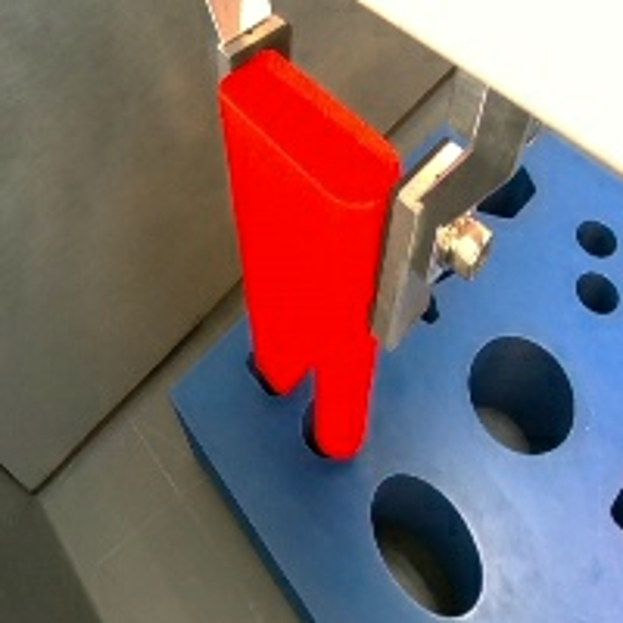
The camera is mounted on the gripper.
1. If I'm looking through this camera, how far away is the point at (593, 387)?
0.209 m
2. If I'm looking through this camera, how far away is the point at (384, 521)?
0.227 m
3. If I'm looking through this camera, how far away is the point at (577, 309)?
0.227 m
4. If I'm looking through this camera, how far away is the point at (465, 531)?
0.186 m
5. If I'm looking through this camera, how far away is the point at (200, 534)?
0.234 m
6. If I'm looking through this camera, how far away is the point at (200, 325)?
0.290 m
